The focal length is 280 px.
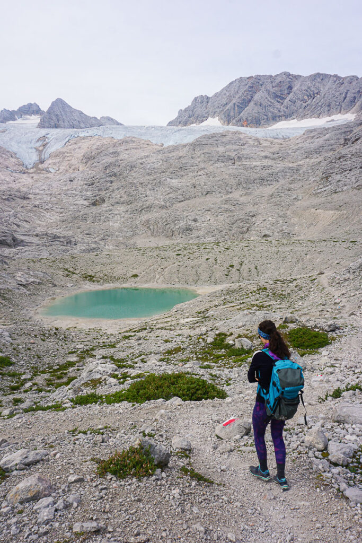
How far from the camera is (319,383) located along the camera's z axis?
11133 millimetres

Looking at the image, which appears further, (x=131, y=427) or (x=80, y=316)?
(x=80, y=316)

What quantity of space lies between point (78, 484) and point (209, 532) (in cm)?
302

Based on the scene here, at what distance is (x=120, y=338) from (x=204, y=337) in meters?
9.82

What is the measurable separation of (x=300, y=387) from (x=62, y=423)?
860 cm

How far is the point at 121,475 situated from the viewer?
6520 millimetres

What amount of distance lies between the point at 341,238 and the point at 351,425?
3171 inches

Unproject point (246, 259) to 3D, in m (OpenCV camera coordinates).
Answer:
(16.05, -3.04, 68.00)

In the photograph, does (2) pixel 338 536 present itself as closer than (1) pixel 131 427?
Yes

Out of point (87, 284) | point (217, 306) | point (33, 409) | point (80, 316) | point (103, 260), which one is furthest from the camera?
point (103, 260)

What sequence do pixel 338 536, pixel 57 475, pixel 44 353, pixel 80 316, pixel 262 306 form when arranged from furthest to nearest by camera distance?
pixel 80 316
pixel 262 306
pixel 44 353
pixel 57 475
pixel 338 536

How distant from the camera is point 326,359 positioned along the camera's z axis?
1328 cm

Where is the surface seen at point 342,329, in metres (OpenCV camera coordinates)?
(9.75, 3.50, 16.80)

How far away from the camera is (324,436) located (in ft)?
24.3

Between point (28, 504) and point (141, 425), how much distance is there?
421 centimetres

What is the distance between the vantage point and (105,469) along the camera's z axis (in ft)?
22.1

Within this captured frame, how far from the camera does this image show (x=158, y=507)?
5.74 metres

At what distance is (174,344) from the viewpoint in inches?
831

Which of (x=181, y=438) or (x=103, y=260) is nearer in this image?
(x=181, y=438)

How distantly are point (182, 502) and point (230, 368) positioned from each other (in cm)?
925

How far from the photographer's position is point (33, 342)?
947 inches

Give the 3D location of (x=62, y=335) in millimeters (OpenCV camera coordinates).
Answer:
(-11669, 6358, 27484)

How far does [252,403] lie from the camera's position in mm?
10555
